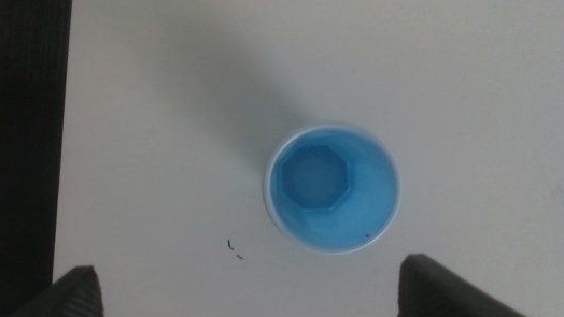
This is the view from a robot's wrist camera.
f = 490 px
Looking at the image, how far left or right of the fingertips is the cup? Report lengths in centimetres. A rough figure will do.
6 to the right

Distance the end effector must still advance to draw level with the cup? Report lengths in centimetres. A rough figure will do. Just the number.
21

